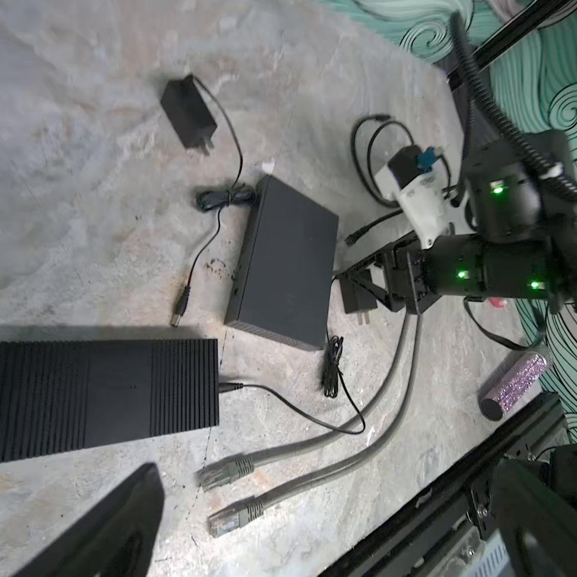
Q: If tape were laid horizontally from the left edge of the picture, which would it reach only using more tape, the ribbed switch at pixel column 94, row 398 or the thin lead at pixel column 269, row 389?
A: The thin lead
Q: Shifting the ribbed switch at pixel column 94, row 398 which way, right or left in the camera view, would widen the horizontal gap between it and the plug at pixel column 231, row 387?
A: Left
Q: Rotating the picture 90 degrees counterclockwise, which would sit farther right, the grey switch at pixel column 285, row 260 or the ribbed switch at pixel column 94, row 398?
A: The ribbed switch
